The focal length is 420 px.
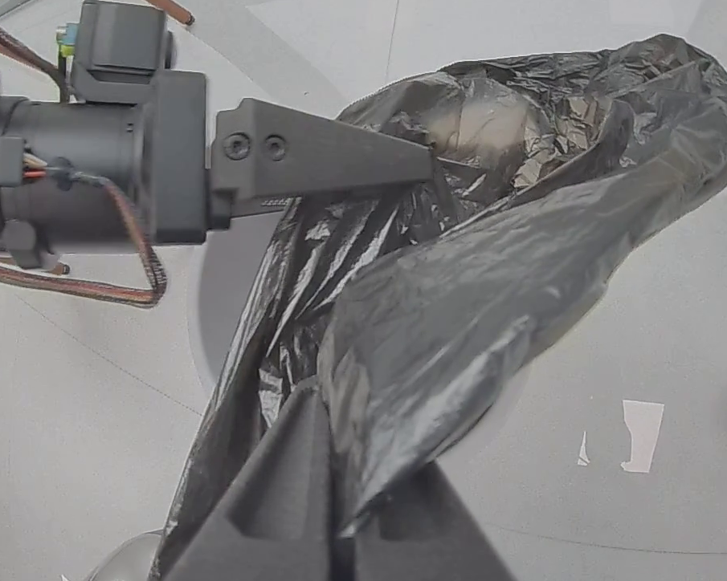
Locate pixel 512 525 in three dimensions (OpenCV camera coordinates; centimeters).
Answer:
(15.7, 25.9, 43.2)

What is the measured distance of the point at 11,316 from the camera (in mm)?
857

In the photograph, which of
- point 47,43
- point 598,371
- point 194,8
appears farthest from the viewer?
point 47,43

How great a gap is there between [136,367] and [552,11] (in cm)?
79.5

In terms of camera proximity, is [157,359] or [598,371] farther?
[157,359]

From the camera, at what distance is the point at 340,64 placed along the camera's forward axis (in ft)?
1.638

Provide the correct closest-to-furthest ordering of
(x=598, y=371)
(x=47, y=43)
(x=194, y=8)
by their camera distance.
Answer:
1. (x=598, y=371)
2. (x=194, y=8)
3. (x=47, y=43)

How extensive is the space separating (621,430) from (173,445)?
1.940 feet

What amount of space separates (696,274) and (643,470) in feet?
0.664

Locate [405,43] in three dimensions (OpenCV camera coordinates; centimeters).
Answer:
(5.7, -30.6, 46.3)

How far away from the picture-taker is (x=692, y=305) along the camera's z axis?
368 millimetres

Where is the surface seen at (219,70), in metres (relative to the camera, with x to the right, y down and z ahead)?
(-0.236, -0.347, 0.586)

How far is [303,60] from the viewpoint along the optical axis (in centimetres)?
52.2

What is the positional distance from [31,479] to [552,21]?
4.337ft

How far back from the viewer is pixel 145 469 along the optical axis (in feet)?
2.116

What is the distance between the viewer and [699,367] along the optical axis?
0.366 metres

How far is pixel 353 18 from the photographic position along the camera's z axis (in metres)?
0.491

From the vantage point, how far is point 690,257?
1.201ft

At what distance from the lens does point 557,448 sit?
419 mm

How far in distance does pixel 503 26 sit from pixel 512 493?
52.5 centimetres

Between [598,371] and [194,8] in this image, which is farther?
[194,8]

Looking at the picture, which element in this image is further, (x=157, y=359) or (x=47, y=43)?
(x=47, y=43)

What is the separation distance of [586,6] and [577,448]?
0.485 m
